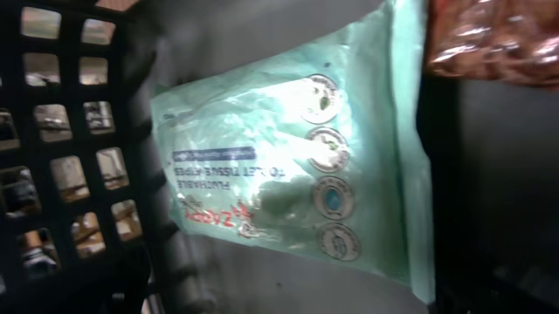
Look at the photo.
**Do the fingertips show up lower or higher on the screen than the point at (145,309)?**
higher

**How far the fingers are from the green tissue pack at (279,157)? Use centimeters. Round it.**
approximately 3 cm

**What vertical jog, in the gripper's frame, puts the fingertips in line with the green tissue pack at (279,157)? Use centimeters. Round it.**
3 cm up

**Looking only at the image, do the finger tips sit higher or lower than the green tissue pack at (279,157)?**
lower

